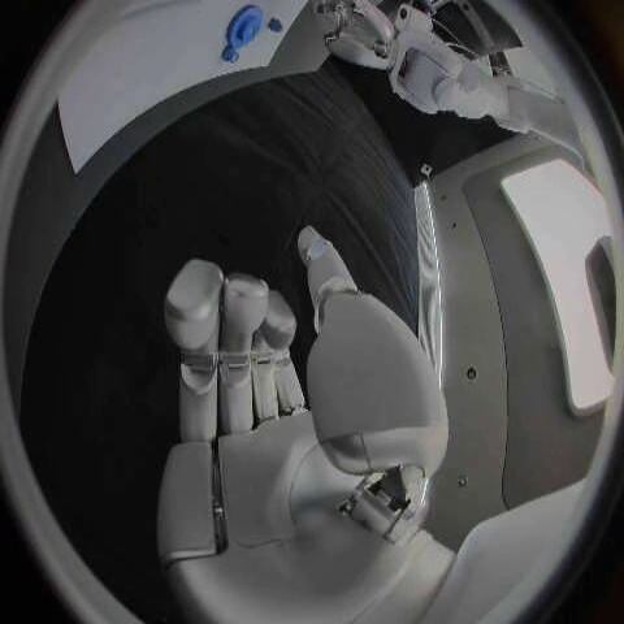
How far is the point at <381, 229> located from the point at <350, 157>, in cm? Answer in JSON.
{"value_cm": 54.4}
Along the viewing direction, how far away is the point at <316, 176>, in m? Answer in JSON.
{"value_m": 0.908}
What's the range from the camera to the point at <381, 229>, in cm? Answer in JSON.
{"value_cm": 132.9}
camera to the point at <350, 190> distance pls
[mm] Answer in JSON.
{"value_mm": 1115}
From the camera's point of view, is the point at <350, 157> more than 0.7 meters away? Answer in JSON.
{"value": true}
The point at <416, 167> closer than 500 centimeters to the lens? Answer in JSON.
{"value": true}
